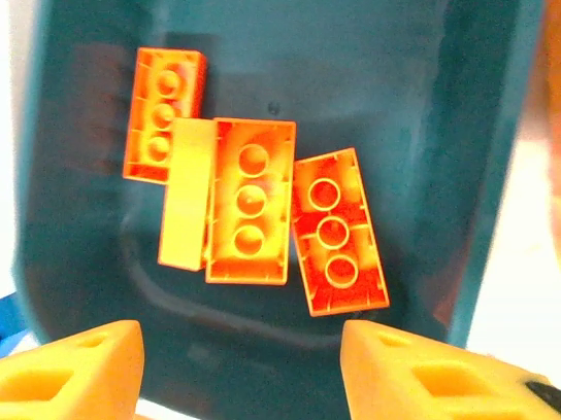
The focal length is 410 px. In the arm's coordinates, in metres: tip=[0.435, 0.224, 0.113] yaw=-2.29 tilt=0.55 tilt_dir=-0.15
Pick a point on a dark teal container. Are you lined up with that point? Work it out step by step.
Dark teal container: pixel (85, 266)
Where the gripper would land: (297, 274)
Gap right in the picture ≈ -0.098 m
Gap up in the picture ≈ -0.001 m
Picture right, in the arm's axes = (cos(yaw), sin(yaw)) = (cos(-2.29), sin(-2.29)) = (-0.659, -0.752)
Picture up, in the arm's axes = (-sin(yaw), cos(yaw)) = (0.752, -0.659)
Move = gap right × picture right + gap up × picture up = -0.098 × (-0.659, -0.752) + (-0.001) × (0.752, -0.659) = (0.064, 0.074) m
Target = tip + move = (0.435, 0.224) + (0.064, 0.074) = (0.499, 0.298) m
Distance to move = √(0.064² + 0.074²) = 0.098 m
Lined up (within 0.02 m)? 0.098 ≥ 0.02, so no
